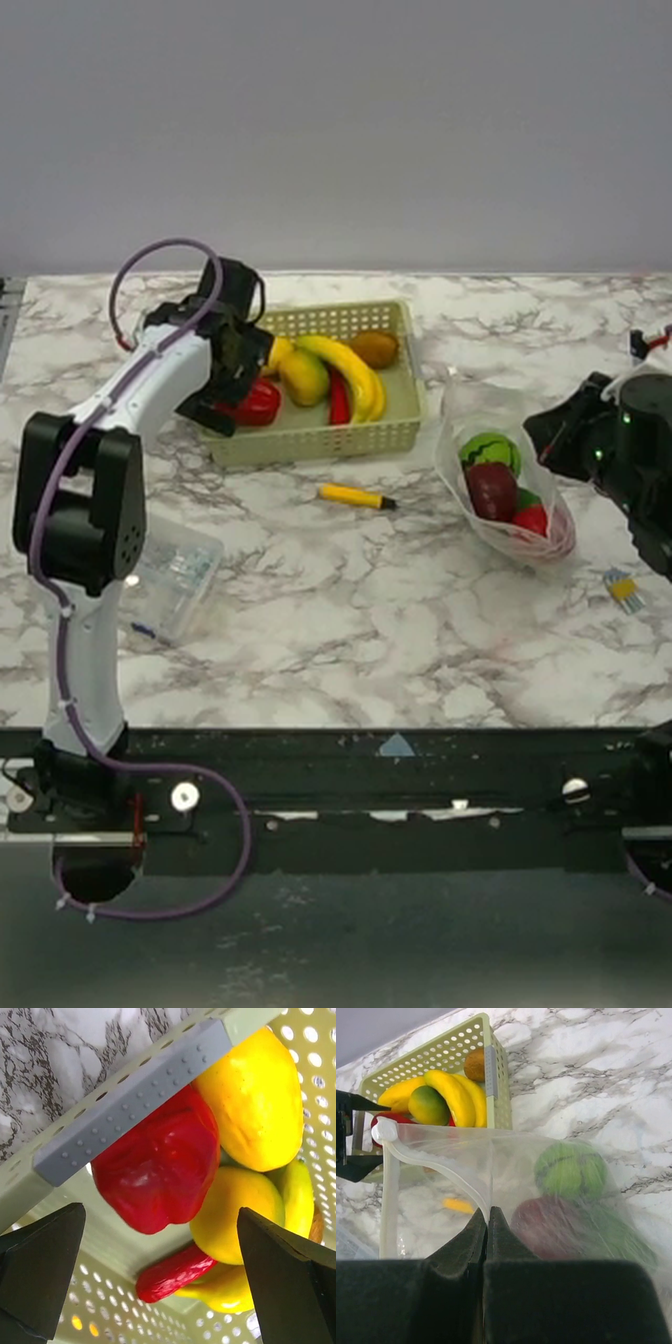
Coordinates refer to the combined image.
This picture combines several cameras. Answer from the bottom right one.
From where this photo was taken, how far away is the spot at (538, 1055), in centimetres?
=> 43.8 centimetres
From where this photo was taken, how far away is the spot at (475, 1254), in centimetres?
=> 8.4 centimetres
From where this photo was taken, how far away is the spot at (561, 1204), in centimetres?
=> 33.4 centimetres
